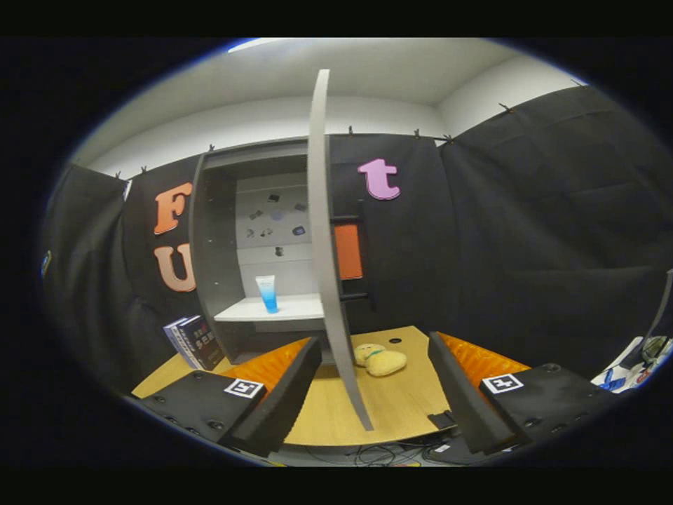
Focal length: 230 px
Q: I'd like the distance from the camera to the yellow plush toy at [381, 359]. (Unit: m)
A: Its depth is about 0.646 metres.
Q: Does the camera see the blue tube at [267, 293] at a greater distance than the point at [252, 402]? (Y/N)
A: Y
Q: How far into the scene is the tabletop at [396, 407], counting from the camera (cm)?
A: Roughly 46.1 centimetres.
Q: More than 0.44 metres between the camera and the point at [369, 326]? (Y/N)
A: Y
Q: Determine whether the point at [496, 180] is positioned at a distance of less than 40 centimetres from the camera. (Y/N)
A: N
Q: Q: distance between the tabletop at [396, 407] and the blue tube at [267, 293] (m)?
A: I'd say 0.507 metres.
